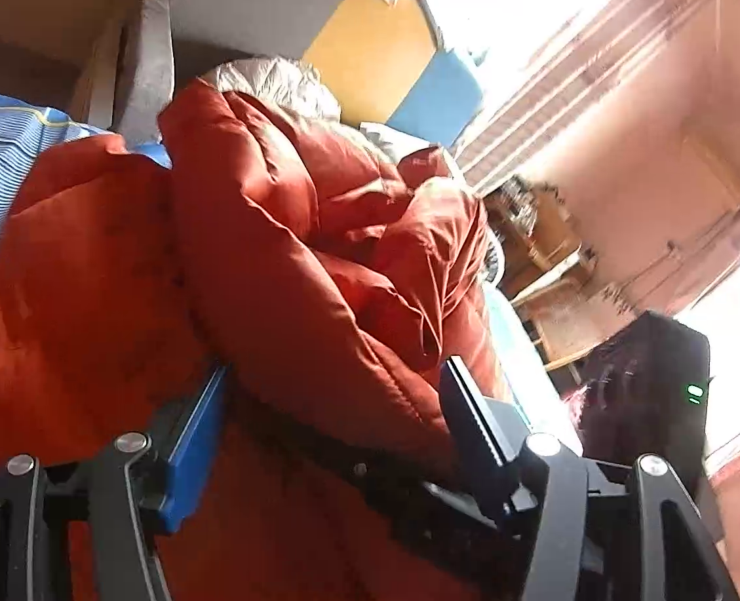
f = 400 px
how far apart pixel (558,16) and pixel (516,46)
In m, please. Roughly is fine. 0.23 metres
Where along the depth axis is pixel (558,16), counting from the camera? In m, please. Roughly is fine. 1.12 metres
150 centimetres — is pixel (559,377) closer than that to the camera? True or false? false
